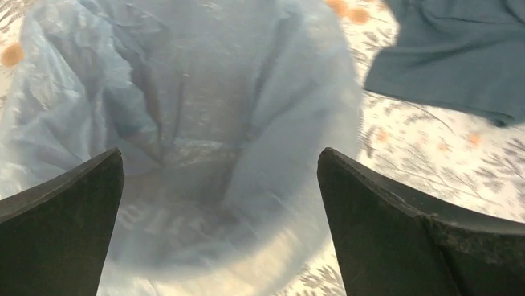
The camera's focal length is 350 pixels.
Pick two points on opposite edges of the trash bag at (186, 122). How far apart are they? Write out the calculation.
Physical size: about 25.7 cm
Edge pixels: (1, 122), (358, 122)
Size in the image = 358 - 1 = 357 px
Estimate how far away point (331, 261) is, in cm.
44.3
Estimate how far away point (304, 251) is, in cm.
20.0
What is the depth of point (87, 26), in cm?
29.0
